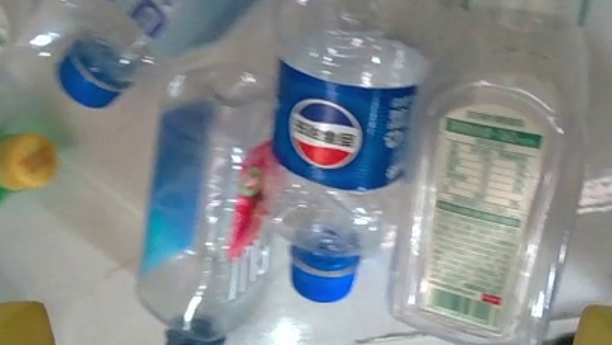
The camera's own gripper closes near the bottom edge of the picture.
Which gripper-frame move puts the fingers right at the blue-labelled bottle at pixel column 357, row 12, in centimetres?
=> 1.5 cm right, then 1.6 cm up, then 12.3 cm forward.
